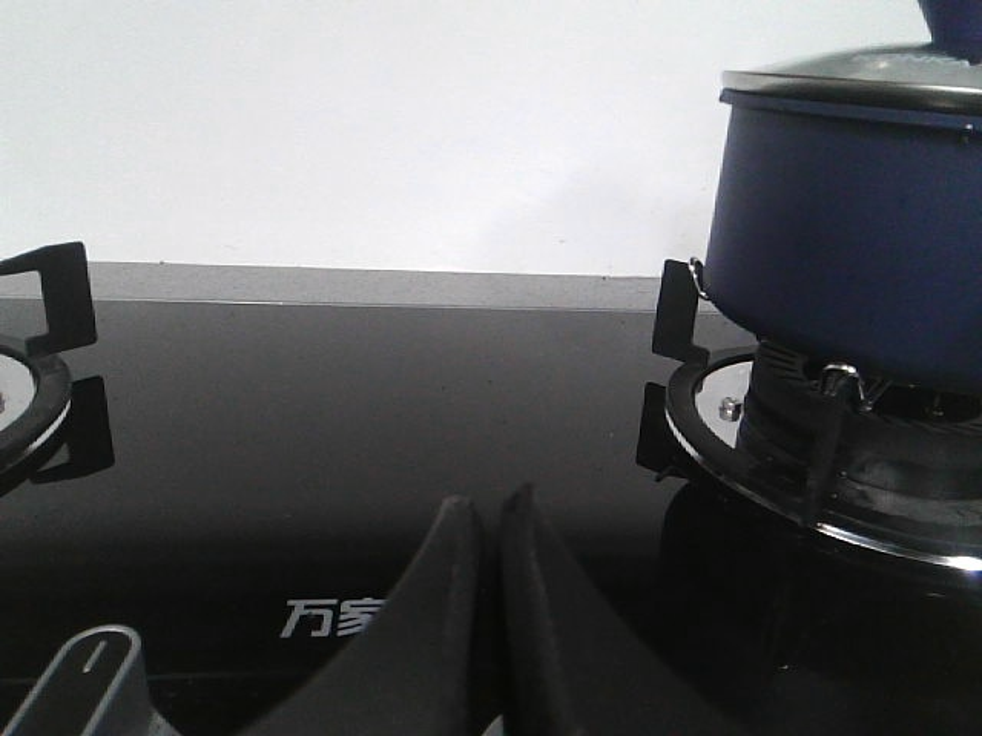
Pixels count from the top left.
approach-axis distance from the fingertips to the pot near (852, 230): 137 mm
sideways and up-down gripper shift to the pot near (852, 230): 115 mm right, 19 mm up
